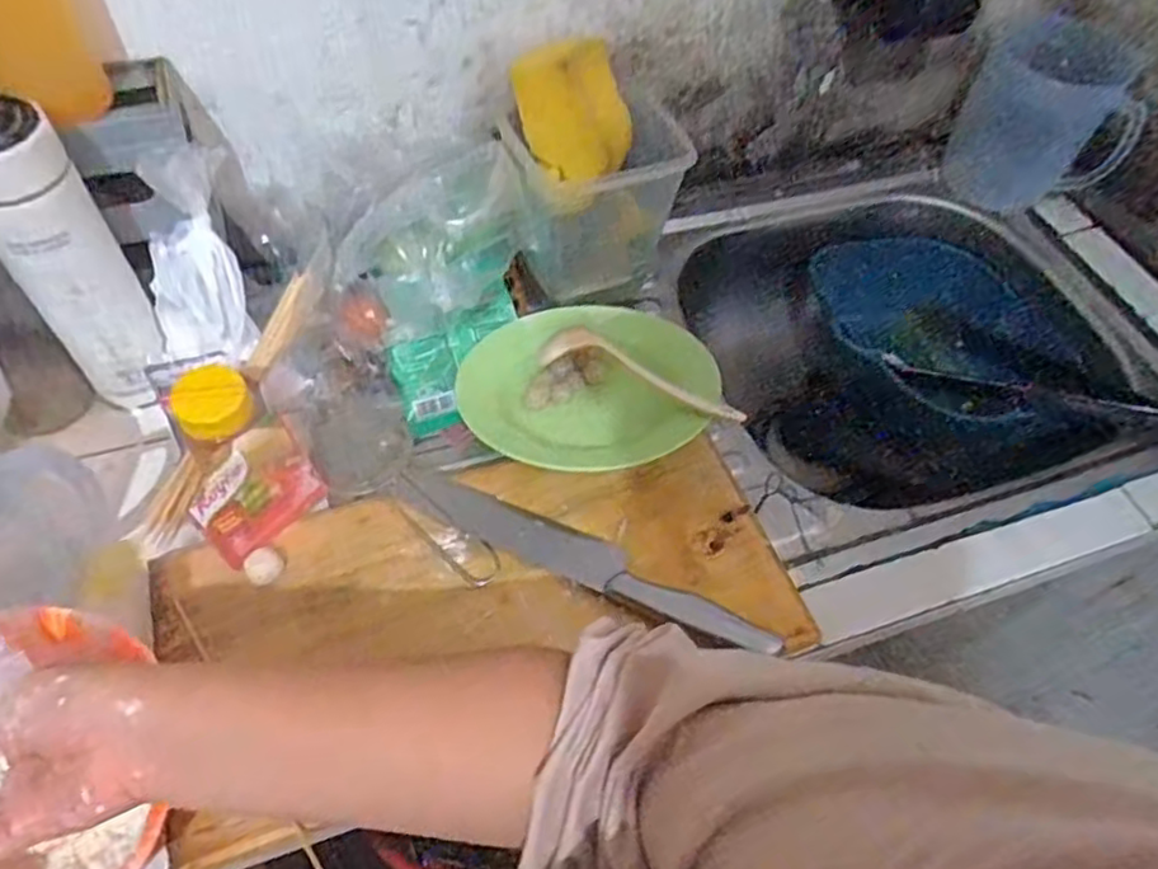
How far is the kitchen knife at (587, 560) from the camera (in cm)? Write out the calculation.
Edges: (394, 483), (780, 640)
Physical size parallel to the image plane ≈ 27.7 cm
Size in the image = √((780 − 394)² + (640 − 483)²) = 417 px
Focal length ≈ 770 px
Distance from the camera = focal length × physical size / size in the image = 770 × 27.7 / 417 = 51.1 cm
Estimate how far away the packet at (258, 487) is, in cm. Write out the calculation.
Edges: (204, 537), (305, 452)
Physical size parallel to the image plane ≈ 8.5 cm
Size in the image = √((305 − 204)² + (537 − 452)²) = 132 px
Distance from the camera = focal length × physical size / size in the image = 770 × 8.5 / 132 = 49.6 cm
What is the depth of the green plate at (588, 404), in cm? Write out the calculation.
Edges: (454, 387), (723, 387)
Physical size parallel to the image plane ≈ 20.3 cm
Size in the image = 723 − 454 = 269 px
Distance from the camera = focal length × physical size / size in the image = 770 × 20.3 / 269 = 58.1 cm
